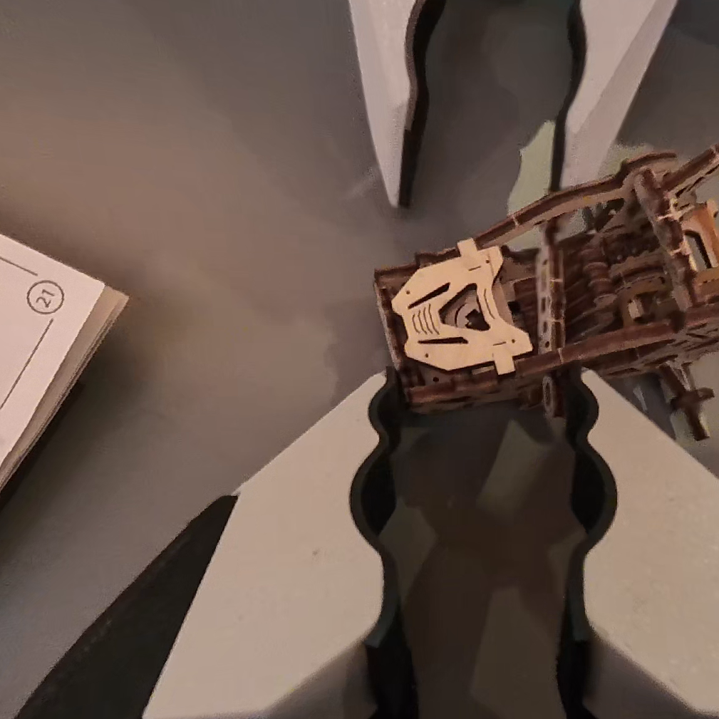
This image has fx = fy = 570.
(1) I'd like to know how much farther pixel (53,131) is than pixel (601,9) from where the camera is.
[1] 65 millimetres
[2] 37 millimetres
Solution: 2
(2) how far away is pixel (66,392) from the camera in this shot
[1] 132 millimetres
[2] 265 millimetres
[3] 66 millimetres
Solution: 1
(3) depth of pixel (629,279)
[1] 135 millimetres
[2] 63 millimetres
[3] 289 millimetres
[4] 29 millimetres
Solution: 1
